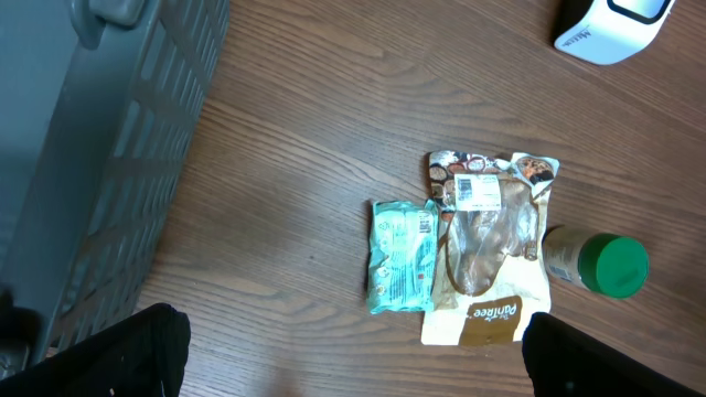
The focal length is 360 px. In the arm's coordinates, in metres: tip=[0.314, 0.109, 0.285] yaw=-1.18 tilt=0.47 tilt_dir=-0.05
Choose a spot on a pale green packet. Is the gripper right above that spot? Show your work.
Pale green packet: at (405, 221)
Going straight down, the gripper lands at: (294, 220)
Gap right in the image ≈ 0.115 m
Gap up in the image ≈ 0.000 m
Image right, in the arm's axes = (cos(yaw), sin(yaw)) = (cos(-1.18), sin(-1.18)) = (0.381, -0.925)
Image up, in the arm's axes = (-sin(yaw), cos(yaw)) = (0.925, 0.381)
Move = gap right * image right + gap up * image up = 0.115 * (0.381, -0.925) + 0.000 * (0.925, 0.381) = (0.044, -0.106) m
Goal = tip + move = (0.314, 0.109) + (0.044, -0.106) = (0.358, 0.003) m
Length of the move = sqrt(0.044^2 + (-0.106)^2) = 0.115 m
Lined up (within 0.02 m)? 0.115 >= 0.02, so no
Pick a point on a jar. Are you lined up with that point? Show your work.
Jar: at (599, 260)
Going straight down, the gripper lands at: (294, 220)
Gap right in the image ≈ 0.302 m
Gap up in the image ≈ -0.037 m
Image right, in the arm's axes = (cos(yaw), sin(yaw)) = (cos(-1.18), sin(-1.18)) = (0.381, -0.925)
Image up, in the arm's axes = (-sin(yaw), cos(yaw)) = (0.925, 0.381)
Move = gap right * image right + gap up * image up = 0.302 * (0.381, -0.925) + (-0.037) * (0.925, 0.381) = (0.081, -0.293) m
Goal = tip + move = (0.314, 0.109) + (0.081, -0.293) = (0.395, -0.184) m
Length of the move = sqrt(0.081^2 + (-0.293)^2) = 0.304 m
Lined up (within 0.02 m)? 0.304 >= 0.02, so no
